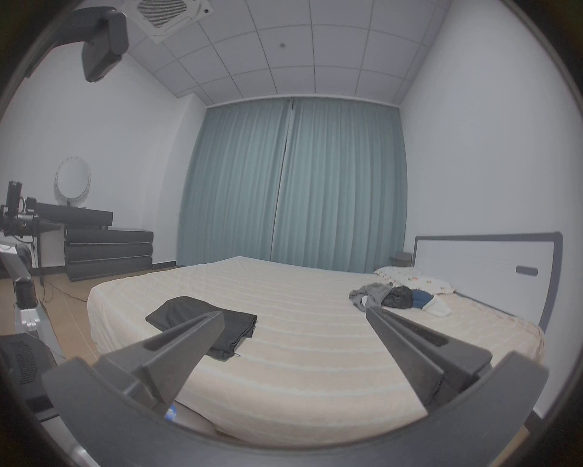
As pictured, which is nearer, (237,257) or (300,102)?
(237,257)

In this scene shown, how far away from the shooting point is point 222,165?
2156 millimetres

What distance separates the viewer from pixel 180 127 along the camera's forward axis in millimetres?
1849

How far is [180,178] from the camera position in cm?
213.1

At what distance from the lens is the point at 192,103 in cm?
190.1

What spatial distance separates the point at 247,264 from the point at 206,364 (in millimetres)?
1207

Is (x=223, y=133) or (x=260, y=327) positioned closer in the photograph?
(x=260, y=327)

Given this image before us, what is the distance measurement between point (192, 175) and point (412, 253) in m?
3.325

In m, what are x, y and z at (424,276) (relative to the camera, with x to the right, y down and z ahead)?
(1.040, 0.326, 0.976)

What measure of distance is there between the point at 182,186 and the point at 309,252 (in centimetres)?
224.5

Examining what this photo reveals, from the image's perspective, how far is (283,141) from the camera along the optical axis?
6.605 feet

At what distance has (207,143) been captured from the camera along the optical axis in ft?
7.296

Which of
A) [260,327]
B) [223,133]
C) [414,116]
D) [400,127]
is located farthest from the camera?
[223,133]

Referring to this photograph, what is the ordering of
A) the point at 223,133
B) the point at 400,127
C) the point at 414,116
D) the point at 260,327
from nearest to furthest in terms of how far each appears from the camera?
the point at 260,327 → the point at 414,116 → the point at 400,127 → the point at 223,133

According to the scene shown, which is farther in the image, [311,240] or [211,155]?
[211,155]

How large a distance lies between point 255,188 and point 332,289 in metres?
1.648

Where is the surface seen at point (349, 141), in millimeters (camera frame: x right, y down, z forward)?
(804, -1262, 1876)

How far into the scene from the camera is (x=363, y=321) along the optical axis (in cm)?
55.6

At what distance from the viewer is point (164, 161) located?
1.815 metres

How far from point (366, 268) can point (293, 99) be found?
2716 millimetres

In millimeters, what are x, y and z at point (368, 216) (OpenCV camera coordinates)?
(962, -215, 1833)

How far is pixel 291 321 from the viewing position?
0.537 metres

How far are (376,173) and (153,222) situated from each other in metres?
3.147
